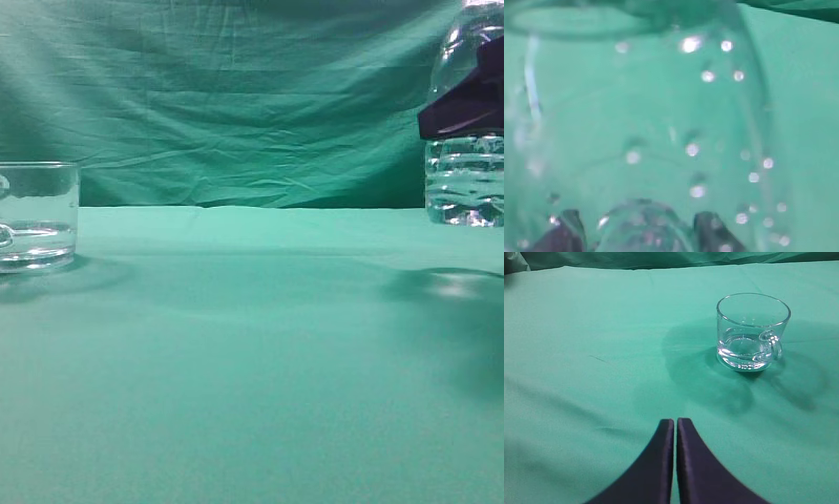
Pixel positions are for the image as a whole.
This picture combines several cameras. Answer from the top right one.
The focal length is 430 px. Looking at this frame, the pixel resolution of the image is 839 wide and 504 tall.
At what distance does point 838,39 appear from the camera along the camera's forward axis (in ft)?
1.366

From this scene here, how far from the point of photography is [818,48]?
16.01 inches

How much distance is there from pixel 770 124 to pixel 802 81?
0.215ft

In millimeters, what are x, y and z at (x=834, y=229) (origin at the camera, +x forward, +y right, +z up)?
(246, 88, -56)

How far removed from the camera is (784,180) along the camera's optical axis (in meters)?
0.280

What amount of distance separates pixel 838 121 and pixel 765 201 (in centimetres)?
9.3

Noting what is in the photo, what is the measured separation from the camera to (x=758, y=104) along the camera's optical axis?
13.47 inches

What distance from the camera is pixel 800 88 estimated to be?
35.9 cm

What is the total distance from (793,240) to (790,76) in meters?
0.170

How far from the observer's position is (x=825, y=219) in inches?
9.91

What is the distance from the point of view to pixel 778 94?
0.353 meters

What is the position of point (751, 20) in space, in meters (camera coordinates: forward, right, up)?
(0.465, 0.085, 0.112)

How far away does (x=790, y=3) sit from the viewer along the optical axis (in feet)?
1.579

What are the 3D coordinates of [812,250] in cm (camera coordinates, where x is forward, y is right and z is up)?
(23.6, 7.3, -6.5)

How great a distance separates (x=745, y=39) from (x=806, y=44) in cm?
5.5

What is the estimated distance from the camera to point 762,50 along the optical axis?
413 mm
